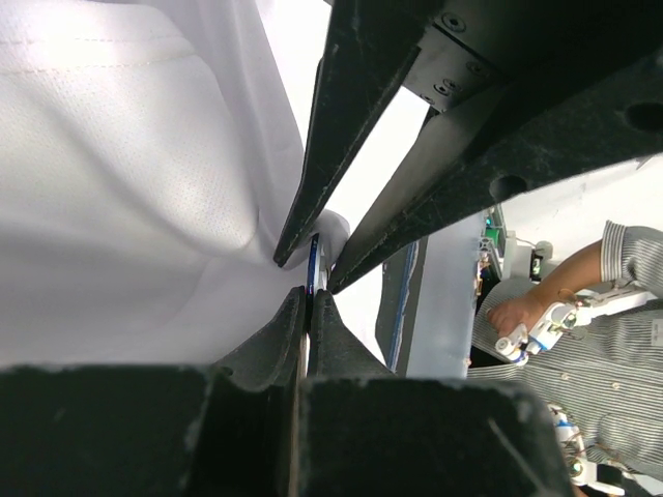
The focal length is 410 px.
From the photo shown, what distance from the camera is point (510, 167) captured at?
0.090 m

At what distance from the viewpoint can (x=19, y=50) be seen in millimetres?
110

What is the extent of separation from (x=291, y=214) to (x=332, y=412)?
3.94 inches

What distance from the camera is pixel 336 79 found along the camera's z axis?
8.9 cm

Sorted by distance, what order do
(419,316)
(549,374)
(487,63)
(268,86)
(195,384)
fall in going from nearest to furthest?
(195,384) → (487,63) → (268,86) → (419,316) → (549,374)

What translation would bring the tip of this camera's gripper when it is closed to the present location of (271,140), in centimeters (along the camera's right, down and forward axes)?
(-2.3, -7.3, 5.2)

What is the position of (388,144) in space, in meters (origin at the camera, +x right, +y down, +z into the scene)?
(0.055, -0.099, 0.377)

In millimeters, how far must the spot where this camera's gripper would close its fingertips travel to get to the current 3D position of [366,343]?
198

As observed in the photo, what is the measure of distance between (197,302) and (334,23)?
5.41 inches

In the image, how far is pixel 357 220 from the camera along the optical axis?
33.0 cm

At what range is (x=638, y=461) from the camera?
2.760 feet

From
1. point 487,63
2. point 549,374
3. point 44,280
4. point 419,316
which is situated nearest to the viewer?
point 487,63

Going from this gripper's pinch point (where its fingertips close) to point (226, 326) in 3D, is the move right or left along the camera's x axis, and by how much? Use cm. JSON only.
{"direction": "left", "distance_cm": 4.2}

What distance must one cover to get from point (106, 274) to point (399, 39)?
0.130 m

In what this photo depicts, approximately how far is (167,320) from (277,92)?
0.122m

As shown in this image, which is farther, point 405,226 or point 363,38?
point 405,226

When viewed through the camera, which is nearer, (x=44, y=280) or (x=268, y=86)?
(x=44, y=280)

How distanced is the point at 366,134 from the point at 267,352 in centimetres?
5.6

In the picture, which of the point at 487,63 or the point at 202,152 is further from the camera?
the point at 202,152

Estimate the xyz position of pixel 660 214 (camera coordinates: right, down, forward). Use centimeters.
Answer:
(85.4, -9.4, 103.6)

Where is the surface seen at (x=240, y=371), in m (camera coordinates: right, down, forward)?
(-0.017, 0.022, 0.075)

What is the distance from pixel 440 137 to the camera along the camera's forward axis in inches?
4.79

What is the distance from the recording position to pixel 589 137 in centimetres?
7.6

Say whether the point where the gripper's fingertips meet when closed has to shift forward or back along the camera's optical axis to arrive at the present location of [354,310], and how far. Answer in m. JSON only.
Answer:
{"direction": "forward", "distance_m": 0.182}

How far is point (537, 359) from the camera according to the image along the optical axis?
0.969 metres

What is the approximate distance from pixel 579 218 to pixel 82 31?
125.8 cm

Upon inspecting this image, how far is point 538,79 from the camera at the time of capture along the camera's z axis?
8.6 cm
